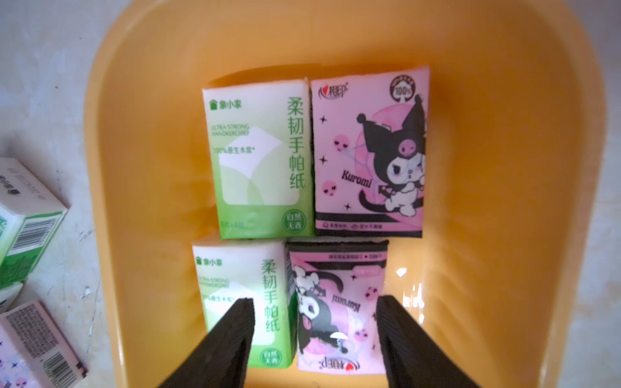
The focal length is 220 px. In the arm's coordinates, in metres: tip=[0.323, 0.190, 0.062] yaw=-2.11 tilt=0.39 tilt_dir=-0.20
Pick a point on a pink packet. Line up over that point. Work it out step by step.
Pink packet: at (336, 302)
Going straight down, the gripper lands at: (315, 294)
Offset right in the picture ≈ 0.011 m
Offset up in the picture ≈ -0.003 m
Picture right, in the arm's axes = (cos(yaw), sin(yaw)) = (cos(-2.11), sin(-2.11)) = (-0.513, -0.858)
Picture up, in the arm's axes = (-sin(yaw), cos(yaw)) = (0.858, -0.513)
Move = offset right × picture right + offset up × picture up = 0.011 × (-0.513, -0.858) + (-0.003) × (0.858, -0.513) = (-0.008, -0.008) m
Goal = tip + move = (0.323, 0.190) + (-0.008, -0.008) = (0.315, 0.182) m
Distance to move = √((-0.008)² + (-0.008)²) = 0.011 m
Lined up to begin with (within 0.02 m)? 0.011 < 0.02, so yes
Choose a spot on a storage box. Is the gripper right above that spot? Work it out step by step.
Storage box: at (107, 174)
Going straight down, the gripper lands at: (315, 294)
Offset right in the picture ≈ -0.078 m
Offset up in the picture ≈ 0.057 m
Picture right, in the arm's axes = (cos(yaw), sin(yaw)) = (cos(-2.11), sin(-2.11)) = (-0.513, -0.858)
Picture up, in the arm's axes = (-sin(yaw), cos(yaw)) = (0.858, -0.513)
Move = offset right × picture right + offset up × picture up = -0.078 × (-0.513, -0.858) + 0.057 × (0.858, -0.513) = (0.089, 0.038) m
Goal = tip + move = (0.323, 0.190) + (0.089, 0.038) = (0.412, 0.228) m
Distance to move = √(0.089² + 0.038²) = 0.097 m
Lined up (within 0.02 m)? 0.097 ≥ 0.02, so no
